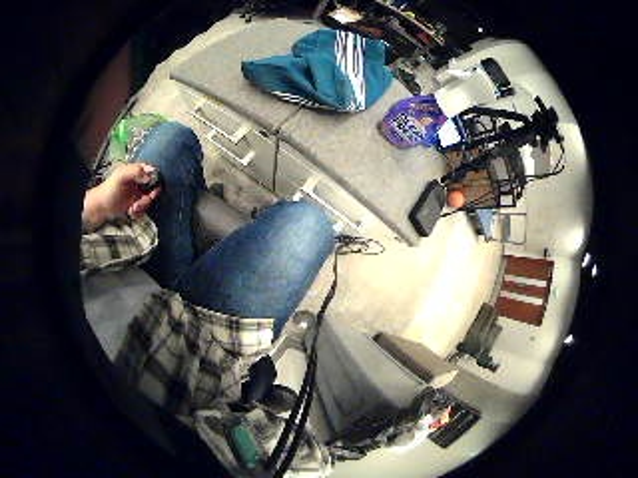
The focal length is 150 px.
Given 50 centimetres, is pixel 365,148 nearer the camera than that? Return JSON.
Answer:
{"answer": true}
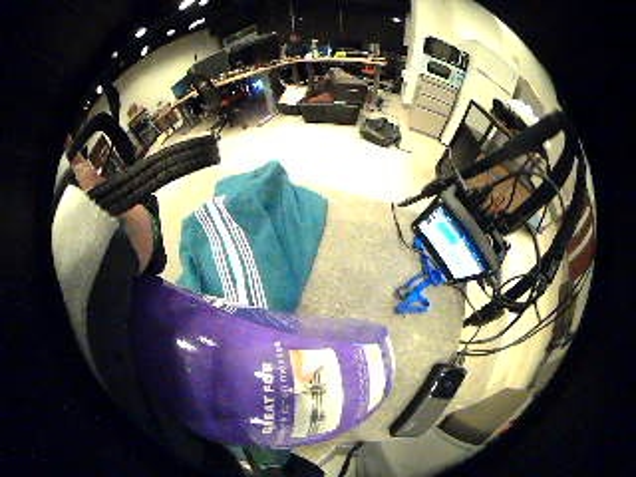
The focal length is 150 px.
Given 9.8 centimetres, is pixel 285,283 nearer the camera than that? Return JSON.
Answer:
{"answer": false}
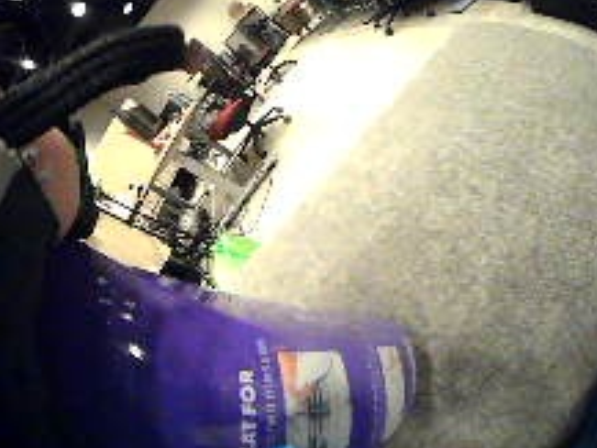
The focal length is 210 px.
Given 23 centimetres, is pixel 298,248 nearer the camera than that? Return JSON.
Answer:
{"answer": true}
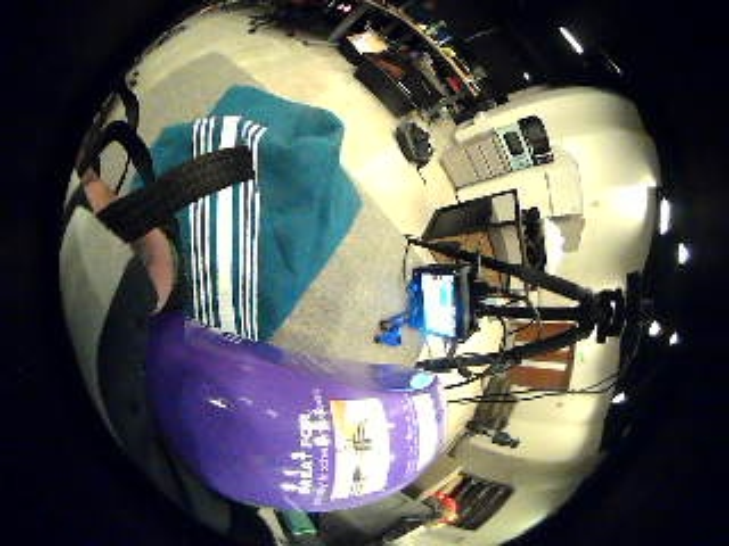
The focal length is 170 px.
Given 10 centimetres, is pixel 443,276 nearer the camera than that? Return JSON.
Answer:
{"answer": false}
